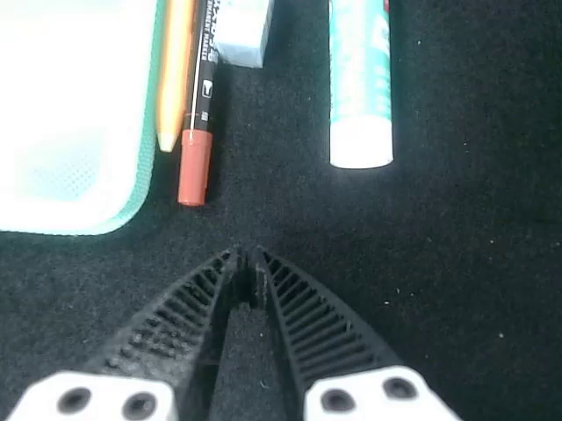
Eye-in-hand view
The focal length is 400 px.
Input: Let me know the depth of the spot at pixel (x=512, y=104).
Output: approximately 15.0 cm
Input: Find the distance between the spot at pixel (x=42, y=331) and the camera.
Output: approximately 15.7 cm
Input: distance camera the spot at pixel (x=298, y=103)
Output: approximately 15.4 cm
